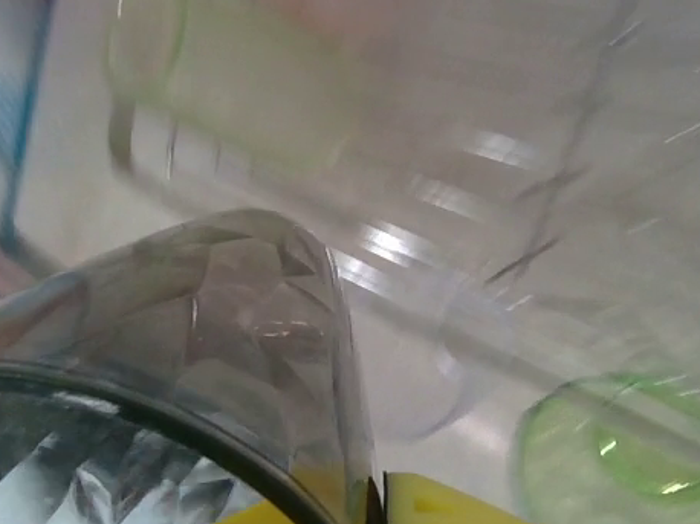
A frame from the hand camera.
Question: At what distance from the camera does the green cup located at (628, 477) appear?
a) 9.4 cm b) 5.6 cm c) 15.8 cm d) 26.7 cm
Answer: d

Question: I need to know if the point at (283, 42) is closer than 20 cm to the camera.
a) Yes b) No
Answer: b

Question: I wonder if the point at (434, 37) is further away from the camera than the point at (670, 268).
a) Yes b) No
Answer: a

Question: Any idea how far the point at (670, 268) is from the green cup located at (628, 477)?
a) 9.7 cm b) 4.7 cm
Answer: a

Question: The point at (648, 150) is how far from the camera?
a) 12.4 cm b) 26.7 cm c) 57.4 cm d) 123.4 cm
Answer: b

